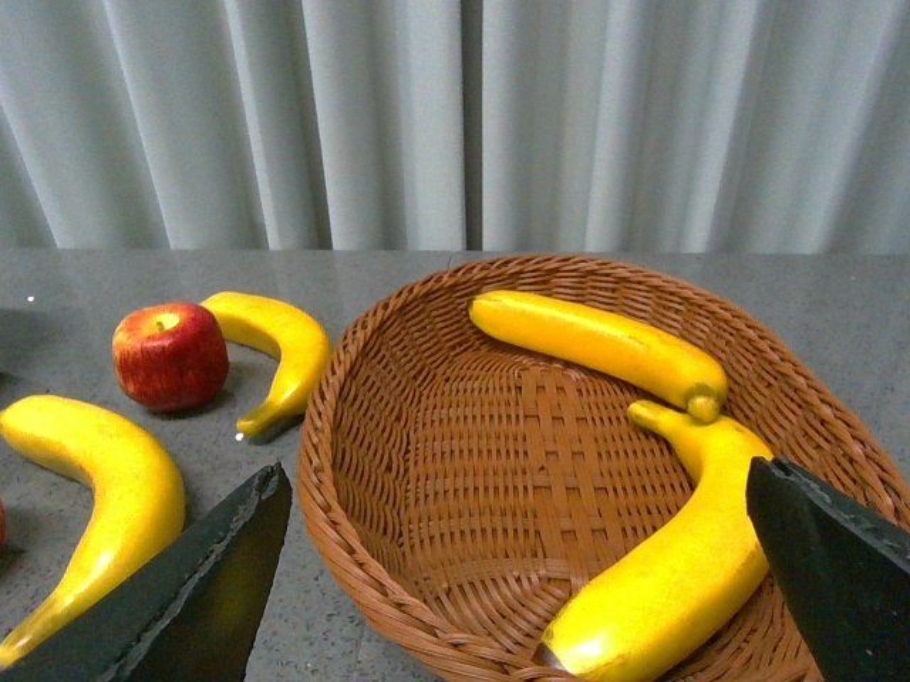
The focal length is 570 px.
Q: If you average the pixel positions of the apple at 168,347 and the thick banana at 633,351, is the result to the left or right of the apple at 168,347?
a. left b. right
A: b.
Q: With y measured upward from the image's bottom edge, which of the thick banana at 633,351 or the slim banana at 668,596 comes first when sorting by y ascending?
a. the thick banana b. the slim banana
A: b.
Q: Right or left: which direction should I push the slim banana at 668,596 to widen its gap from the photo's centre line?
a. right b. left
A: a.
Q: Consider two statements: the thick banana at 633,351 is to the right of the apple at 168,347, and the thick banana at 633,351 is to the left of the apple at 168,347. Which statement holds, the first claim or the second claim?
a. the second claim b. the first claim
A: b.
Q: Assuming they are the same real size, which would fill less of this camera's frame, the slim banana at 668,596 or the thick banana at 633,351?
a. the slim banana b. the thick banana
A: b.
